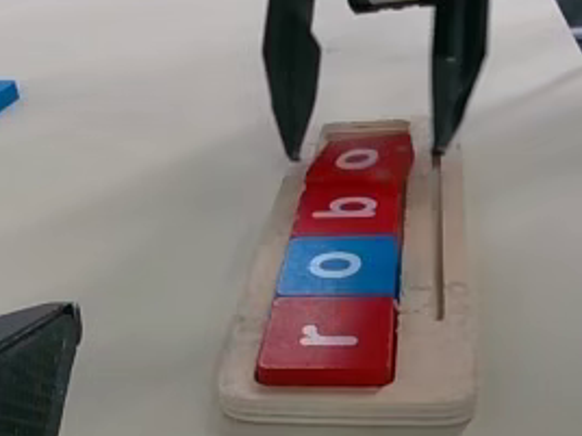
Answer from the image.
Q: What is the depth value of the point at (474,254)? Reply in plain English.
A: The distance between the lens and the point at (474,254) is 24.5 centimetres.
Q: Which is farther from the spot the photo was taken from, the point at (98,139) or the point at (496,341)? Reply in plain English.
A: Ranking the point at (98,139) and the point at (496,341) by depth, the farther comes out as the point at (98,139).
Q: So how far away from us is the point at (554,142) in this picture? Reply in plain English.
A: Along the camera's viewing axis, the point at (554,142) is 30.3 centimetres out.
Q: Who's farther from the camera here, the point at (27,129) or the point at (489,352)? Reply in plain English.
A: Between the point at (27,129) and the point at (489,352), the greater distance from the camera belongs to the point at (27,129).
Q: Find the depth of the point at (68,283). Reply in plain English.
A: The camera sees the point at (68,283) at a depth of 25.2 centimetres.
